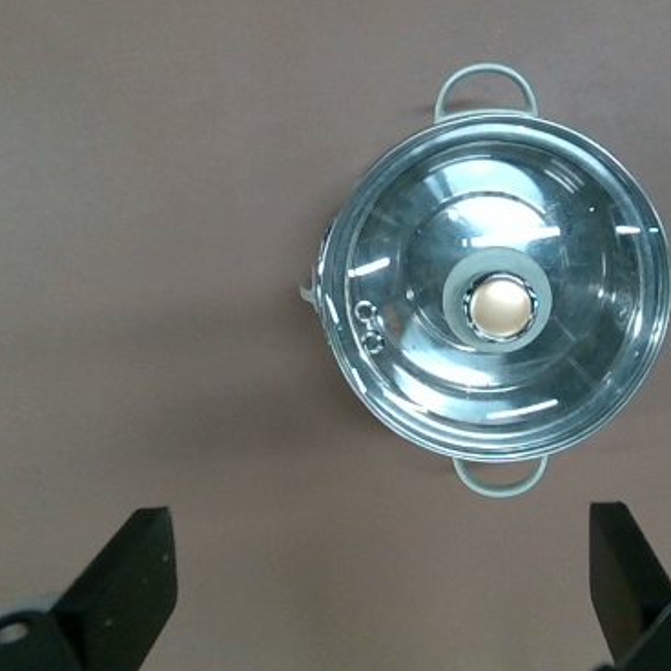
Input: Compute the lateral displacement of the steel pot located at 491,289 from the center of the fingertips. Answer in meters. No need to be exact. Leave out the unit. Use signs: + is right.
Output: 0.05
Input: What's the approach distance from the fingertips to the steel pot located at 491,289 (meters)? No need to be exact. Leave out the unit.
Output: 0.27
Input: Homework: in the wrist camera image, how far above or below the gripper axis is the steel pot located at 491,289 (meters)? No need to be exact. Leave out the unit. Count up as positive.
Output: 0.01
